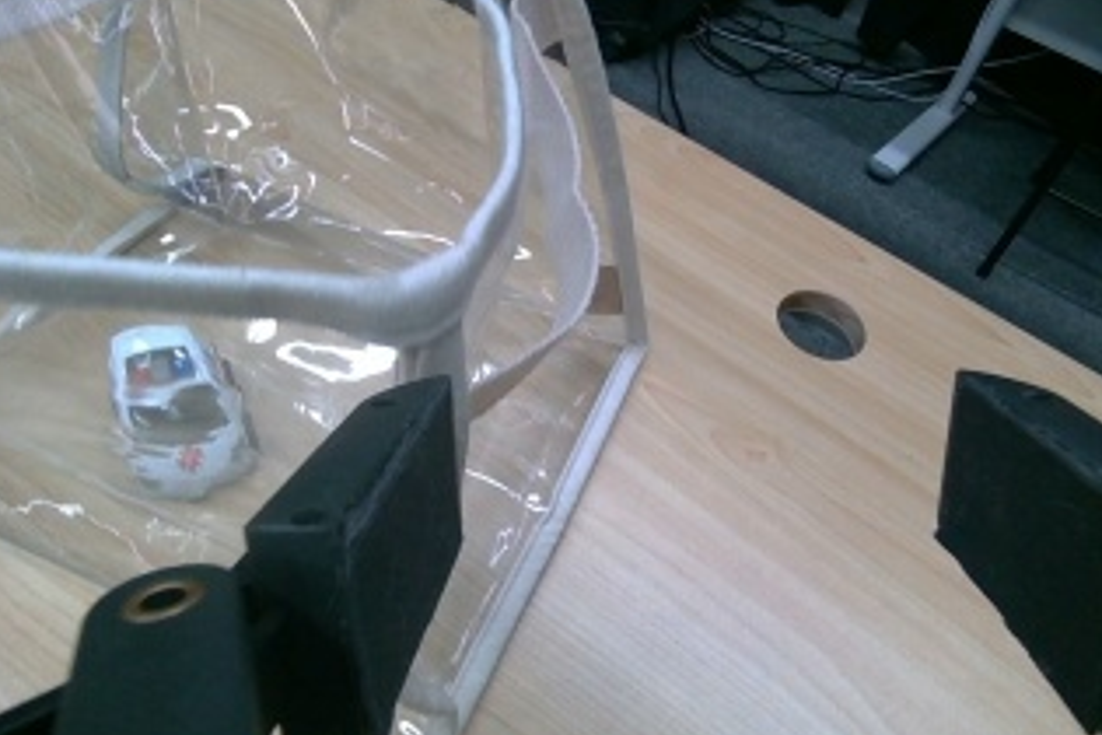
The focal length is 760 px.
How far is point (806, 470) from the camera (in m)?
0.345
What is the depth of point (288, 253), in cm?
36.7
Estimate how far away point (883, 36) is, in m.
1.894
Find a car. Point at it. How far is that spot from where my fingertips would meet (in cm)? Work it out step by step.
Where the fingertips would meet: pixel (699, 411), depth ~ 11.2 cm
Car: pixel (183, 421), depth ~ 28.1 cm
Forward = object depth - fingertip depth = 28.1 - 11.2 = 16.9 cm
Right of the fingertips ~ -17.8 cm
Down from the fingertips ~ 1.4 cm
Total distance = sqrt(forward**2 + right**2 + down**2) = sqrt(16.9**2 + (-17.8)**2 + 1.4**2) = 24.6 cm
